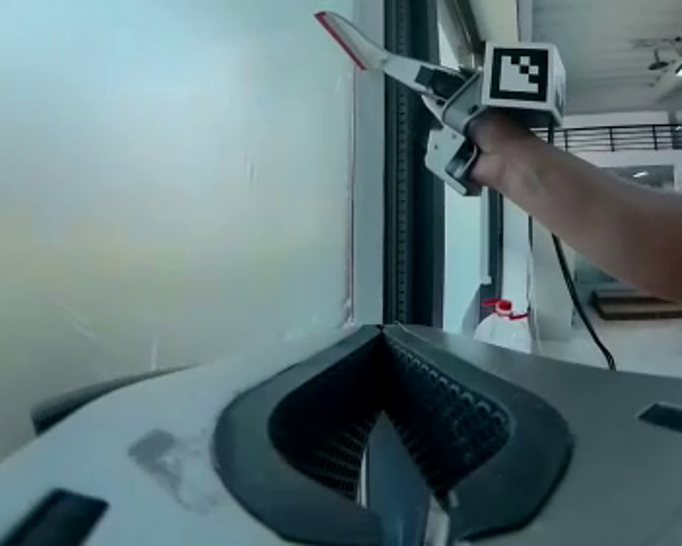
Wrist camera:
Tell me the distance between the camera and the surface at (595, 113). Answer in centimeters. The camera is 280 cm from the surface at (595, 113).
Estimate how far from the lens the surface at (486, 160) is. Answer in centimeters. Estimated at 25 cm.
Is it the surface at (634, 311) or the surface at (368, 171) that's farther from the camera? I think the surface at (634, 311).
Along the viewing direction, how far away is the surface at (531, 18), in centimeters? Around 126 cm.
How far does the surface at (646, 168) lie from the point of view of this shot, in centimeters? The surface at (646, 168) sits about 277 cm away.
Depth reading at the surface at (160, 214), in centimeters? About 21 cm.
